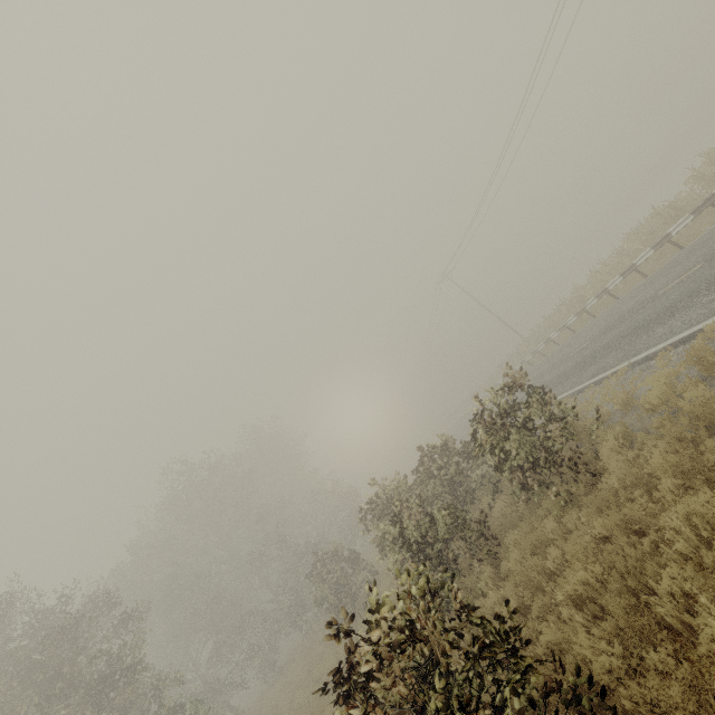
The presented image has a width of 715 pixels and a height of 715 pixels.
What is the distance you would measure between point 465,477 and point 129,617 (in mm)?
14615

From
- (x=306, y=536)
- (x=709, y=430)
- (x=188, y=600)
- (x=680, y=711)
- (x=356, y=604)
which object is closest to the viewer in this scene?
(x=680, y=711)

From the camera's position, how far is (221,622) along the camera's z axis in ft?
80.9

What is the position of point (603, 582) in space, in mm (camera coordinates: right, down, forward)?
(3663, 3348, 5316)

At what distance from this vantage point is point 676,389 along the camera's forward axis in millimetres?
7496

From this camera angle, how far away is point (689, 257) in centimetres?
1230

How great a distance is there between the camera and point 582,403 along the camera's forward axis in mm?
11664

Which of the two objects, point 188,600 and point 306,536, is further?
point 306,536

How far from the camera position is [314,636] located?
2345 cm

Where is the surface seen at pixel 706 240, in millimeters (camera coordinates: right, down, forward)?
(11833, -3957, 12117)

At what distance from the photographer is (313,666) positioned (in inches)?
682

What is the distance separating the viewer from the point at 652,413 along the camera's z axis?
7707 mm

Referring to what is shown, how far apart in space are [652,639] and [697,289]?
9.56m

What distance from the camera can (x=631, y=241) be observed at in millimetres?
19938

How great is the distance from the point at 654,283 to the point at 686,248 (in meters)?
1.75

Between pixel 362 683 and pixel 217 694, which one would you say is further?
pixel 217 694

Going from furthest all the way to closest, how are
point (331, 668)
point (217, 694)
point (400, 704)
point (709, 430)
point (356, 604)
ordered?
1. point (217, 694)
2. point (356, 604)
3. point (331, 668)
4. point (709, 430)
5. point (400, 704)

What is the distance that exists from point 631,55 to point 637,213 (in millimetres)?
32573

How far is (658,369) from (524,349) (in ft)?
75.8

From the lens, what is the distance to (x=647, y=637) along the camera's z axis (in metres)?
4.11

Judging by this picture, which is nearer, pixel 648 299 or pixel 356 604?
pixel 648 299

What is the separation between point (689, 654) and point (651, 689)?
97cm
